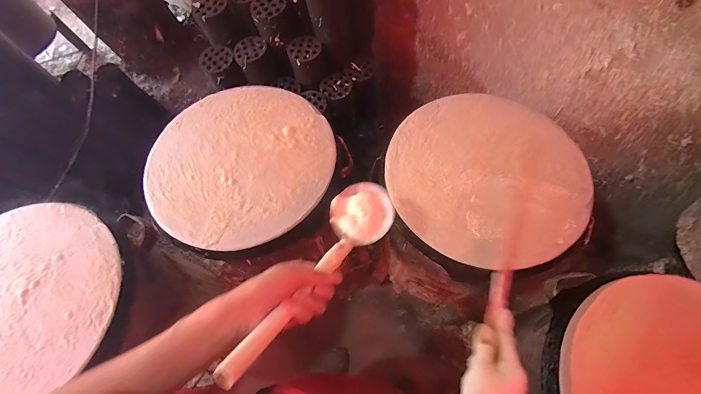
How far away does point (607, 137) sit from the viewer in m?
1.007

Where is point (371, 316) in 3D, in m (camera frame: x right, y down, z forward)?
(0.083, 0.474, 1.258)

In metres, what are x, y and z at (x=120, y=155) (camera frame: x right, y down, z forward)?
(-1.030, -0.187, 1.420)

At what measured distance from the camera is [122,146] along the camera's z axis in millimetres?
1415

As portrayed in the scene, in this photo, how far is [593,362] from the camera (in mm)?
467

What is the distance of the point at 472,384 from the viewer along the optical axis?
40.6 cm

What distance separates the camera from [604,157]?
1.072 metres

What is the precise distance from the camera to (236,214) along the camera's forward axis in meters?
0.581

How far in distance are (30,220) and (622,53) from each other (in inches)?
54.97

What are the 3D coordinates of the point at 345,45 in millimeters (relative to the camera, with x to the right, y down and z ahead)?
(-14, -444, 933)

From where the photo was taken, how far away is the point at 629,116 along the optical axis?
92.4cm

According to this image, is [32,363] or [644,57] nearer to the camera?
[32,363]

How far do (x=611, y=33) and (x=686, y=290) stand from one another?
640 millimetres

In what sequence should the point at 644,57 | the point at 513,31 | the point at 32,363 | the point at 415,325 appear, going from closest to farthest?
the point at 32,363 → the point at 644,57 → the point at 513,31 → the point at 415,325

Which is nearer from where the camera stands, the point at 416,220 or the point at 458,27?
the point at 416,220

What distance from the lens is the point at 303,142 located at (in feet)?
2.115

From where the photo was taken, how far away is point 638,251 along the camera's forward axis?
48.77 inches

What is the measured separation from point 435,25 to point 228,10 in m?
0.647

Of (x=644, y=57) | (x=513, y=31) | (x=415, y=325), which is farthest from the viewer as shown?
(x=415, y=325)

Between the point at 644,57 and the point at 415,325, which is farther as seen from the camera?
the point at 415,325

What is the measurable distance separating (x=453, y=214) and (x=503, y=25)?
0.689 meters

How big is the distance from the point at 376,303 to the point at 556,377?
0.847 m

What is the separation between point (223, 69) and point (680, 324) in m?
1.116
